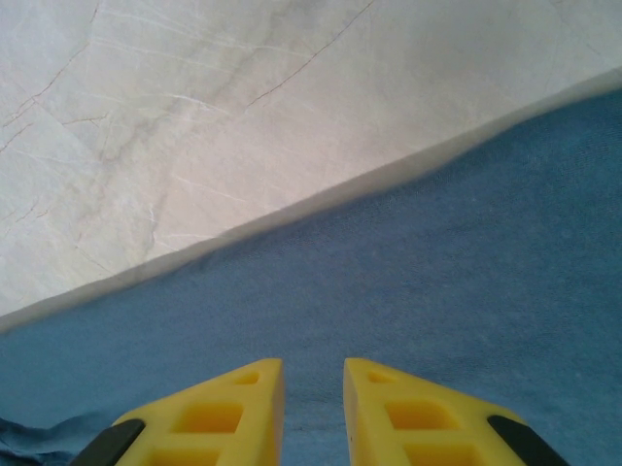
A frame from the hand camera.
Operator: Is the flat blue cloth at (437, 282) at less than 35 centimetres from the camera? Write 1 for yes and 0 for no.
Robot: 1
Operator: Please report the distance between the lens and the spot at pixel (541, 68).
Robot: Approx. 11 centimetres
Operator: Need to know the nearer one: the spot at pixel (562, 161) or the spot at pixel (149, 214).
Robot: The spot at pixel (562, 161)
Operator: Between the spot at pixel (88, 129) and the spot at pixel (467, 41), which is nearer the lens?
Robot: The spot at pixel (467, 41)
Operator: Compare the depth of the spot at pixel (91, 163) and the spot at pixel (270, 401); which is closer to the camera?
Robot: The spot at pixel (270, 401)
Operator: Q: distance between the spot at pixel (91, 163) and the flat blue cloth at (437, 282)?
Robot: Approx. 16 centimetres
